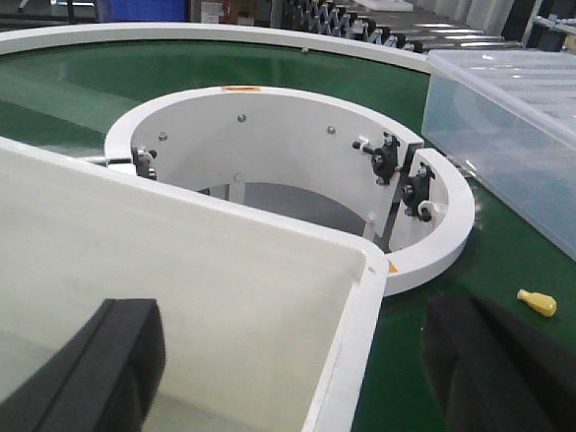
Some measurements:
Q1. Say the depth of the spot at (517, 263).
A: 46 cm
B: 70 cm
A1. B

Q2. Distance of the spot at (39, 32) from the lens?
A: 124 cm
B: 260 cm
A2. A

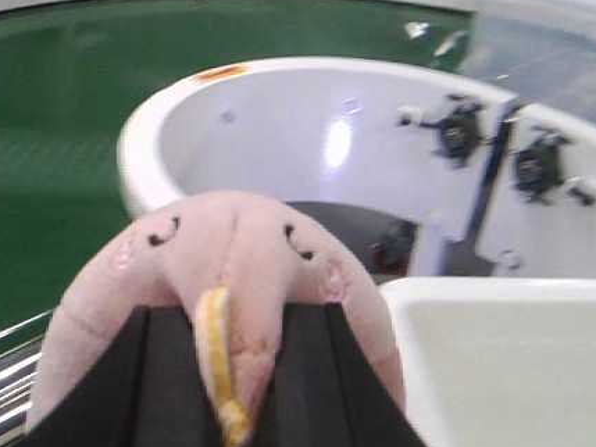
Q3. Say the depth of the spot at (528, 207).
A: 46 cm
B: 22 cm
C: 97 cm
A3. C

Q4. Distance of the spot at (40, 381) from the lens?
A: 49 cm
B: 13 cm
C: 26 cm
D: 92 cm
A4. B

